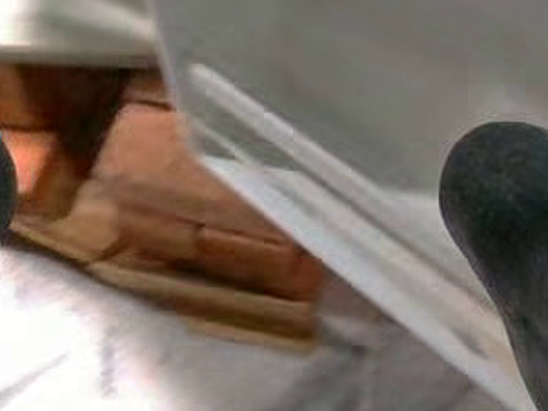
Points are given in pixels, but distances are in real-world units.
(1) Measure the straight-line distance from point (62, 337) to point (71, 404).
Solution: About 76 mm apart.
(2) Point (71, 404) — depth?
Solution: That's 801 mm.
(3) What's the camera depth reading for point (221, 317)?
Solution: About 832 mm.
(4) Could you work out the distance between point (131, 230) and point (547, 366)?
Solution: Around 725 mm, point to point.
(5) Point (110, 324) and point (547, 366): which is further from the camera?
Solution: Point (110, 324), it's more distant.
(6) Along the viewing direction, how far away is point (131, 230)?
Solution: That's 789 mm.
